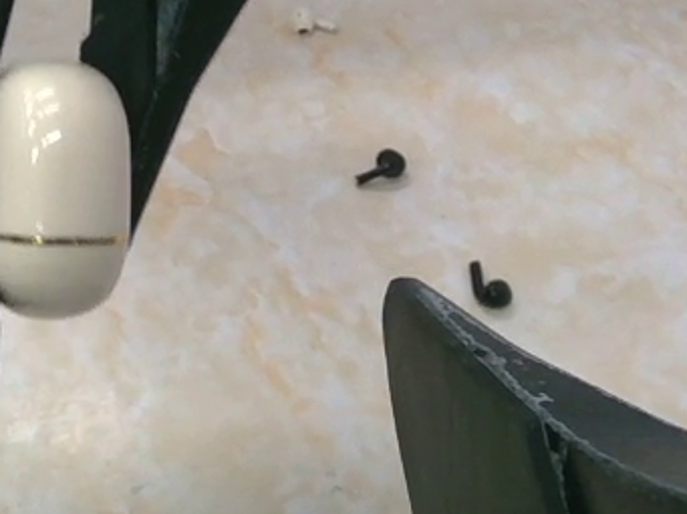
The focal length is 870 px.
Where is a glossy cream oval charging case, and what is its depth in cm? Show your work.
Location: (47, 228)
Endpoints: (47, 63), (47, 317)
Span in the image = 317 - 63 = 254 px
Physical span ~ 4.1 cm
Depth = focal length * physical span / span in the image = 870 * 4.1 / 254 = 14.0 cm
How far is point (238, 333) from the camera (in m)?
0.440
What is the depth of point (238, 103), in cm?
54.7
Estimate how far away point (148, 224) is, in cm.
48.4
